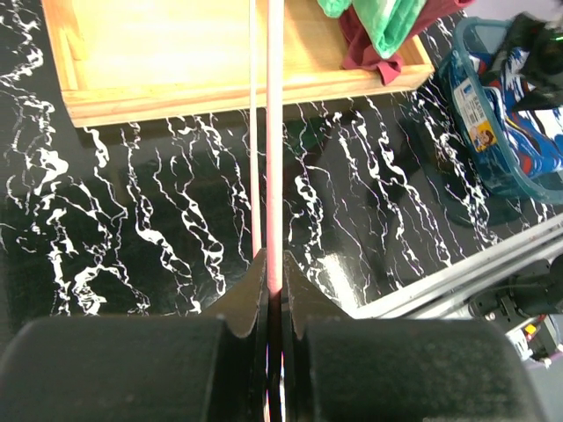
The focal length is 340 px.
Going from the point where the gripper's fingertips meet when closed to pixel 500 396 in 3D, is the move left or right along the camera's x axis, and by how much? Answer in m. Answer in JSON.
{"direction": "right", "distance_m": 0.021}

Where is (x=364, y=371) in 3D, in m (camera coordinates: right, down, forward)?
(0.009, 0.017, 0.037)

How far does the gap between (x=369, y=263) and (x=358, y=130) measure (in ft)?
0.72

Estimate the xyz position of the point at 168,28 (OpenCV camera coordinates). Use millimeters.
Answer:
(-168, -272, 498)

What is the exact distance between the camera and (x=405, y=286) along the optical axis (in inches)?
19.57

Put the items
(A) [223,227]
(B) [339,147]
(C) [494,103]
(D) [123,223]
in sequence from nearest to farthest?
(D) [123,223], (A) [223,227], (B) [339,147], (C) [494,103]

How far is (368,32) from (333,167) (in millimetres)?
191

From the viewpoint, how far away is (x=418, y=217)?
0.54 metres

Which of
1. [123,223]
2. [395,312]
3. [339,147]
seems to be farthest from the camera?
[339,147]

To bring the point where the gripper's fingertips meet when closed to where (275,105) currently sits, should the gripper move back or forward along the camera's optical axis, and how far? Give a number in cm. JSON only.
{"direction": "back", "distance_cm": 5.6}

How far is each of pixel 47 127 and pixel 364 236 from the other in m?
0.43

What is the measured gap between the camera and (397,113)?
1.976ft

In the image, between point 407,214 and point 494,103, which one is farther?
point 494,103

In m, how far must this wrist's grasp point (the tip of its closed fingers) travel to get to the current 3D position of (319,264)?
0.32

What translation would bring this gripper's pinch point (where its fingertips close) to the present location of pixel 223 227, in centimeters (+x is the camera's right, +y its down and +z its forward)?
(-7.3, -0.3, 28.9)

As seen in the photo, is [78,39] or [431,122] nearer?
[78,39]

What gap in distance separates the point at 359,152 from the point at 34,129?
1.446 ft

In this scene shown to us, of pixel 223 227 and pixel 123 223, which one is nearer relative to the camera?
pixel 123 223

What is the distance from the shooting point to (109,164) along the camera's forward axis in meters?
0.42

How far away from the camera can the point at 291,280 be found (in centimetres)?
10.5

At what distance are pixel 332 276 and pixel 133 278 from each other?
249 mm

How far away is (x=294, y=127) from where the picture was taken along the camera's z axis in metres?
0.52

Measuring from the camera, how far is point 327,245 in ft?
1.56

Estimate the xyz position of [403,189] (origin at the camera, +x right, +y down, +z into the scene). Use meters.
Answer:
(0.195, -0.040, 0.553)

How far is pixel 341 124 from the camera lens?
55.4 centimetres

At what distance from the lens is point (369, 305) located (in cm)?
46.9

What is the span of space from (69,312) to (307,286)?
351mm
